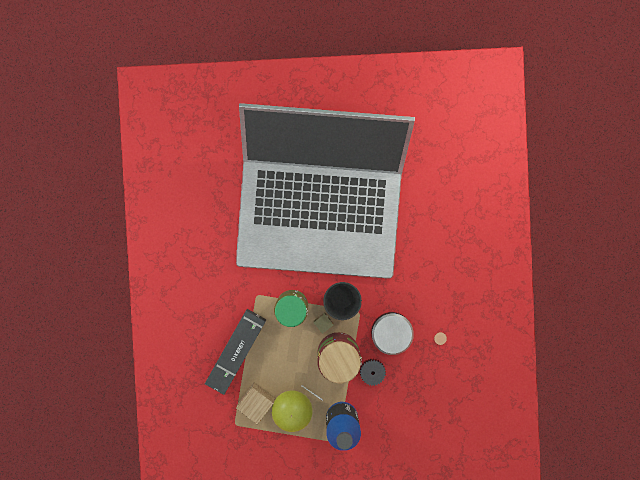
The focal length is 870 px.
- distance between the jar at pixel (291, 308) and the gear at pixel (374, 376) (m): 0.24
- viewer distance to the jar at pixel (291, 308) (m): 1.70
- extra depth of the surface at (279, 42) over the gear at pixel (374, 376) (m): 0.67
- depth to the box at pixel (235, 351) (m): 1.78
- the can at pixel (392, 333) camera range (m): 1.78
